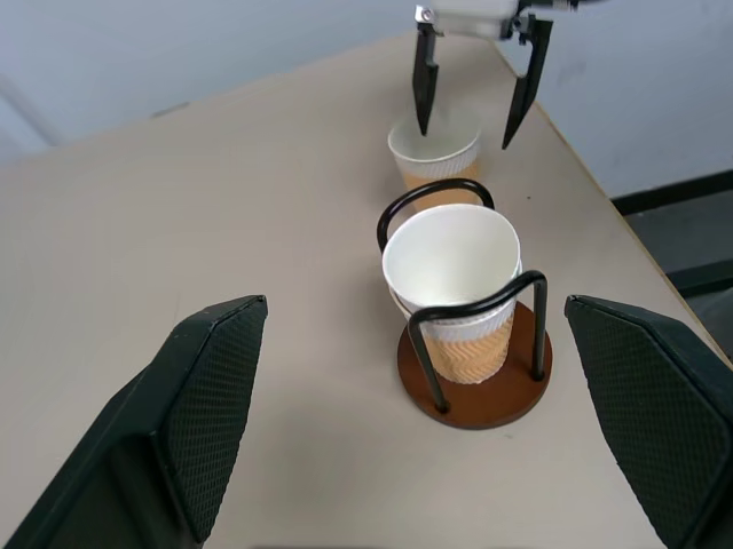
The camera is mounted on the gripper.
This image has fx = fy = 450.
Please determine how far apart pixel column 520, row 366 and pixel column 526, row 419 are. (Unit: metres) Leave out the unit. 0.034
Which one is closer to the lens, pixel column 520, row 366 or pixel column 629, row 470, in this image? pixel column 629, row 470
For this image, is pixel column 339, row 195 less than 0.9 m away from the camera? Yes.
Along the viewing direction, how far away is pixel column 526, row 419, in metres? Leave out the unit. 0.284
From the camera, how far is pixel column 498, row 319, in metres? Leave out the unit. 0.237
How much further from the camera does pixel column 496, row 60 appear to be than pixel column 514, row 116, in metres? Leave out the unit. 0.193
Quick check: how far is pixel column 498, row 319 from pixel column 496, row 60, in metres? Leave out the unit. 0.399
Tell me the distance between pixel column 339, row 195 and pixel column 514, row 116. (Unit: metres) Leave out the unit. 0.188
